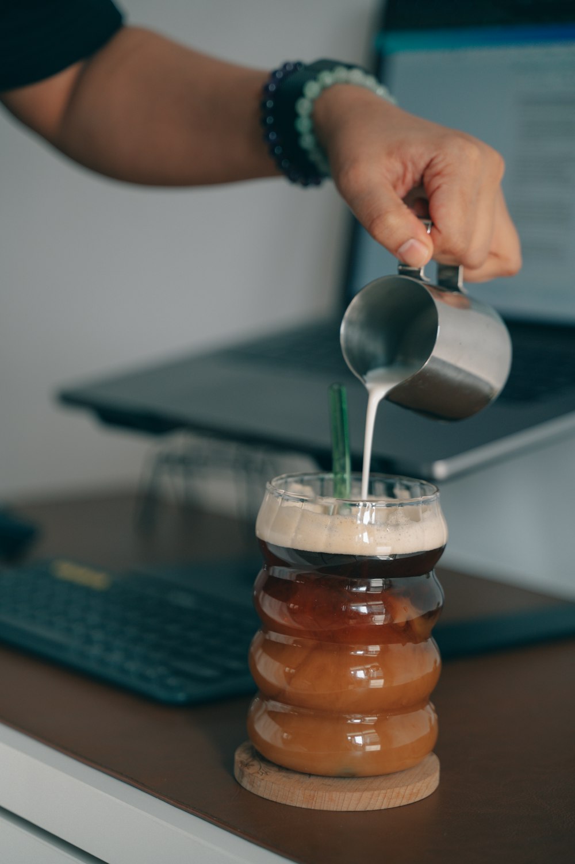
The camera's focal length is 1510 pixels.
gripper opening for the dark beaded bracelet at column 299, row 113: 6.1 centimeters
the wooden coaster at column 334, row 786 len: 7.4 centimeters
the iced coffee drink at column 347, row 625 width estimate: 6.3 centimeters
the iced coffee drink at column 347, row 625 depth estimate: 55.7 centimeters
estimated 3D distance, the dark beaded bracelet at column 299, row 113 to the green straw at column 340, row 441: 19.4 centimeters
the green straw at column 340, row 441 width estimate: 0.7 centimeters
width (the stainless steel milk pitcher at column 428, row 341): 6.9 centimeters
